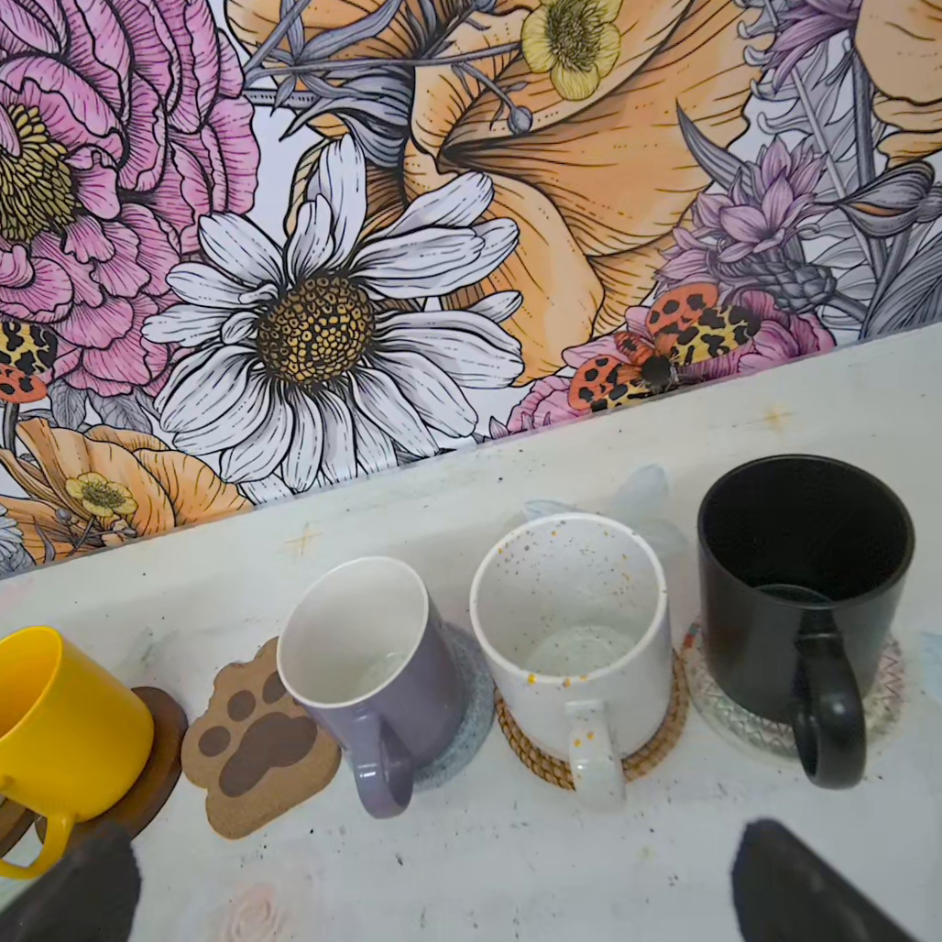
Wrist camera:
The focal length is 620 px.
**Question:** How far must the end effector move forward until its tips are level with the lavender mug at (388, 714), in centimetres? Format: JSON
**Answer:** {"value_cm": 16.7}

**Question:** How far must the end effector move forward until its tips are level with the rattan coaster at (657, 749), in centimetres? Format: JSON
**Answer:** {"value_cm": 17.1}

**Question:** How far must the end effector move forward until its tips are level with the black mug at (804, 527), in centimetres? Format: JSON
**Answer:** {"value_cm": 20.2}

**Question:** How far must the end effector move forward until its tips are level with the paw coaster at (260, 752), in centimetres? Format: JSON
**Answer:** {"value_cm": 22.8}

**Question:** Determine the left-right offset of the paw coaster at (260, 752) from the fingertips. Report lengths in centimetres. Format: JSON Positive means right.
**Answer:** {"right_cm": -10.9}

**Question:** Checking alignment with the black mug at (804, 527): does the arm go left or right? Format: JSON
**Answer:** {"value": "right"}

